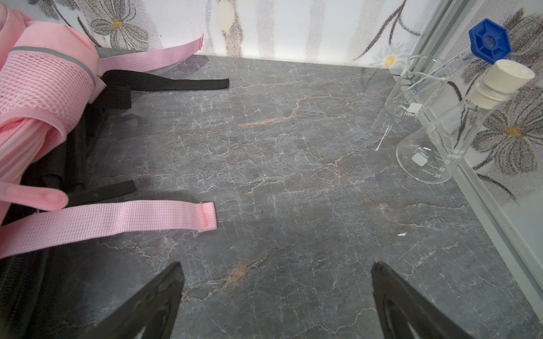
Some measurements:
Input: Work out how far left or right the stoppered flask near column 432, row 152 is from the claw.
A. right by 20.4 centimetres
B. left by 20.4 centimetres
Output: A.
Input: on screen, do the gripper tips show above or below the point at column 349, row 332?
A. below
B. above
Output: B.
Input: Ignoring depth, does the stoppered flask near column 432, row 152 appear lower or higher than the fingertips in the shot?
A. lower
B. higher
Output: B.
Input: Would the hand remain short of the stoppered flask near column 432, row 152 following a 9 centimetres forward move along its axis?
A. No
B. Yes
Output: B.
